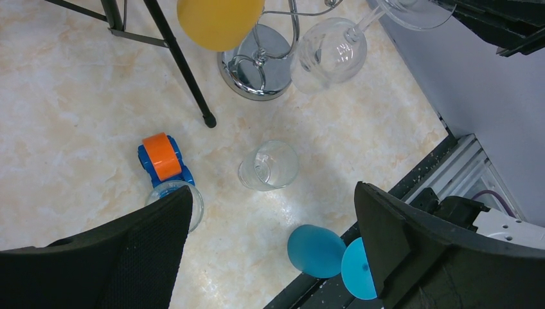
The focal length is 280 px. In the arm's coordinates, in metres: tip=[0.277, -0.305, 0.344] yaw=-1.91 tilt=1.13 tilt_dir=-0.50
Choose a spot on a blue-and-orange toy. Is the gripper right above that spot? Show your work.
Blue-and-orange toy: at (159, 154)
Where the gripper would land: (208, 211)
Gap right in the picture ~ -0.077 m
Gap up in the picture ~ 0.069 m
Picture right, in the arm's axes = (cos(yaw), sin(yaw)) = (cos(-1.91), sin(-1.91)) = (-0.333, -0.943)
Picture up, in the arm's axes = (-sin(yaw), cos(yaw)) = (0.943, -0.333)
Move = gap right * picture right + gap up * picture up = -0.077 * (-0.333, -0.943) + 0.069 * (0.943, -0.333) = (0.091, 0.050) m
Goal = tip + move = (0.277, -0.305) + (0.091, 0.050) = (0.368, -0.255) m
Distance to move = sqrt(0.091**2 + 0.050**2) = 0.104 m
Lined up (within 0.02 m)? 0.104 >= 0.02, so no
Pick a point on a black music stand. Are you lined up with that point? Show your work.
Black music stand: at (112, 18)
Where the gripper would land: (208, 211)
Gap right in the picture ~ -0.160 m
Gap up in the picture ~ 0.263 m
Picture right, in the arm's axes = (cos(yaw), sin(yaw)) = (cos(-1.91), sin(-1.91)) = (-0.333, -0.943)
Picture up, in the arm's axes = (-sin(yaw), cos(yaw)) = (0.943, -0.333)
Move = gap right * picture right + gap up * picture up = -0.160 * (-0.333, -0.943) + 0.263 * (0.943, -0.333) = (0.301, 0.063) m
Goal = tip + move = (0.277, -0.305) + (0.301, 0.063) = (0.578, -0.242) m
Distance to move = sqrt(0.301**2 + 0.063**2) = 0.308 m
Lined up (within 0.02 m)? 0.308 >= 0.02, so no
